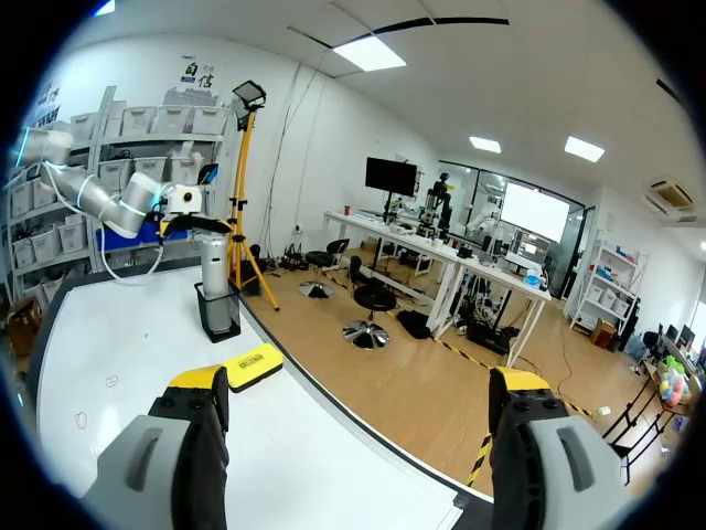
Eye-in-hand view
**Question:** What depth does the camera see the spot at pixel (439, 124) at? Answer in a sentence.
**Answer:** From the viewpoint of this photo, the spot at pixel (439, 124) is 3.44 m away.

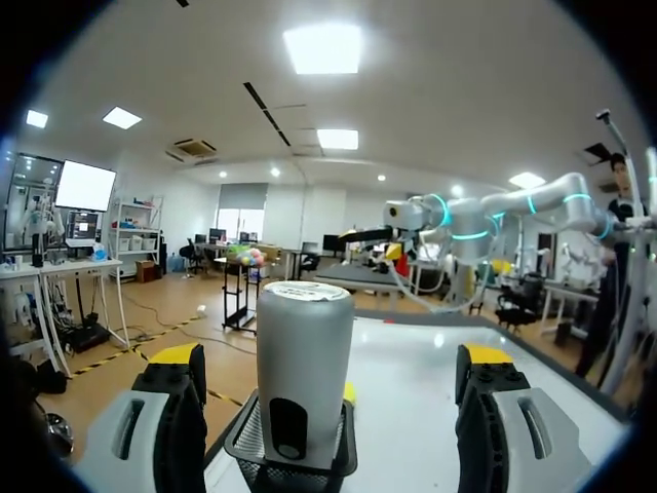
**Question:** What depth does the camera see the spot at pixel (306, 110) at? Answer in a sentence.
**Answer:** From the viewpoint of this photo, the spot at pixel (306, 110) is 2.29 m away.

